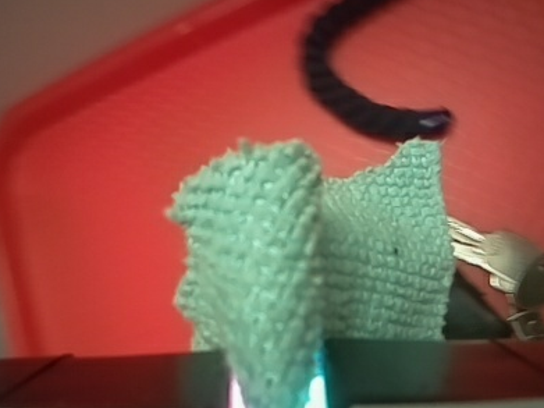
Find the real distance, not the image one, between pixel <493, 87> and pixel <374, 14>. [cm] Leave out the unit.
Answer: 7.3
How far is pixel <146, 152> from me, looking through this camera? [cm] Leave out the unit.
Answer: 27.6
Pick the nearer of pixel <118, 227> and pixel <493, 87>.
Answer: pixel <493, 87>
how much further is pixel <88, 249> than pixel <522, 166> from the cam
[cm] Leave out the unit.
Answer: 5.6
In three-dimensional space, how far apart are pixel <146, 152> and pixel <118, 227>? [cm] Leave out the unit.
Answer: 4.9
